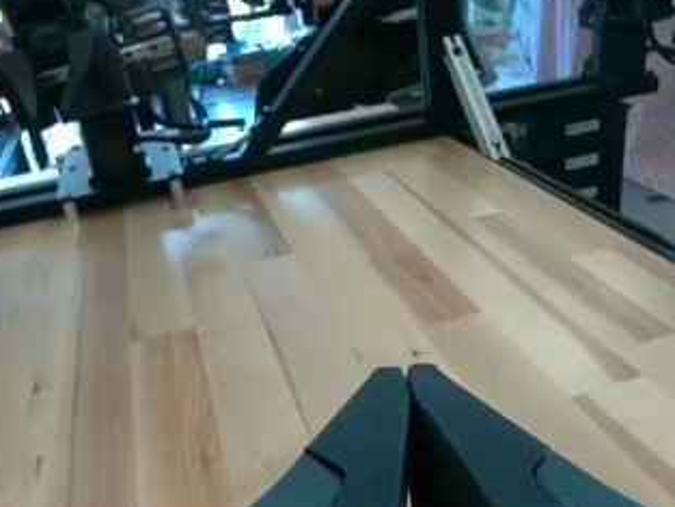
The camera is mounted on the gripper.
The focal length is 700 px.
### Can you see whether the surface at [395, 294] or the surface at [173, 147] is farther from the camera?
the surface at [173, 147]

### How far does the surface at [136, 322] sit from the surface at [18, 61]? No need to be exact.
9 inches

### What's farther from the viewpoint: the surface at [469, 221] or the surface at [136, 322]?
the surface at [469, 221]

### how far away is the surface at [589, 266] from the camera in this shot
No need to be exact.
19 inches

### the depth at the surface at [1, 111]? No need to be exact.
22 inches

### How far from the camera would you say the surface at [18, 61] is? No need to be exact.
21 inches

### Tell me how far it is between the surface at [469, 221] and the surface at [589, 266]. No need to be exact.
5 inches

